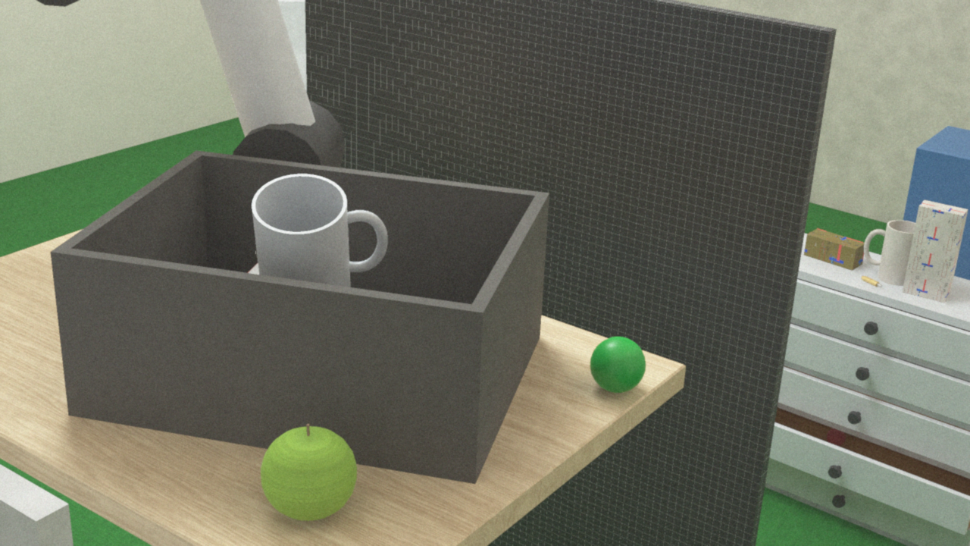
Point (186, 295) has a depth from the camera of 1110 millimetres.
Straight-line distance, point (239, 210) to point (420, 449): 420 millimetres.
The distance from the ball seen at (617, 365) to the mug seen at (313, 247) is 333 millimetres.
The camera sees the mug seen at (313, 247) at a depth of 1116 millimetres.
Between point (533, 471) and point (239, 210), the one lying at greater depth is point (239, 210).
